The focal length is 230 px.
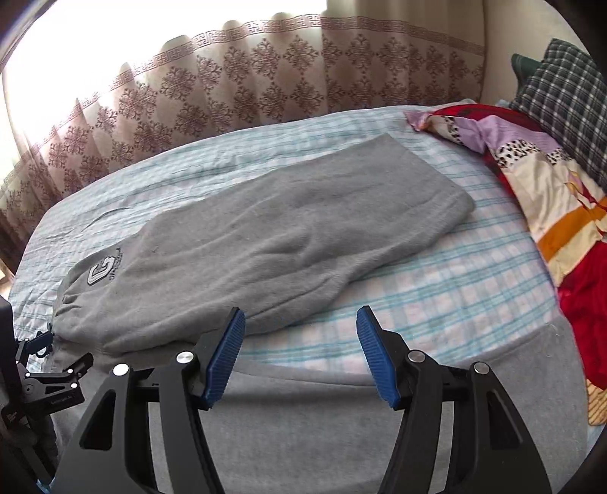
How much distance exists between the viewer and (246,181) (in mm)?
364

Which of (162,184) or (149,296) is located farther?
(162,184)

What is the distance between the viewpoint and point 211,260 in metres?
0.261

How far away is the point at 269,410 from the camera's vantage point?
14.6 centimetres

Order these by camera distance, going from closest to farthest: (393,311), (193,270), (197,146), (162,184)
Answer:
(393,311) < (193,270) < (162,184) < (197,146)

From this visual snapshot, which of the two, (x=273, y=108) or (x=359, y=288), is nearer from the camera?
(x=359, y=288)

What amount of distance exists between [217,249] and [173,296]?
8.2 centimetres

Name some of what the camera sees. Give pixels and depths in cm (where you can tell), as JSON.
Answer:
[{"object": "folded leg", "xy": [285, 236], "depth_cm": 25.5}, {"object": "dark plaid pillow", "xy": [565, 99]}, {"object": "blue-and-white checked sheet", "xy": [455, 289], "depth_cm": 19.4}]

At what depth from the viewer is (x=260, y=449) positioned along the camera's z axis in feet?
0.422

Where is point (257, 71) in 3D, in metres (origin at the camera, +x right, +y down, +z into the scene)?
(-0.132, -0.551, 0.553)

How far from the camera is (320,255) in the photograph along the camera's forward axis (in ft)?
0.783

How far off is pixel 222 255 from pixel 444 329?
9.76 inches

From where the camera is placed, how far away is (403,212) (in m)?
0.268

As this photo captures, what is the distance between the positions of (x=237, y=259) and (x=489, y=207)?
34.3 centimetres

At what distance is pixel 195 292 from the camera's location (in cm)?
21.7

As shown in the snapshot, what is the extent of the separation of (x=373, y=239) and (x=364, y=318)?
0.495 ft

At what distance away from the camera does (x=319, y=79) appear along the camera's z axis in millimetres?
589

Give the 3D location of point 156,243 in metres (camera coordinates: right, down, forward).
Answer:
(-0.204, -0.011, 0.286)
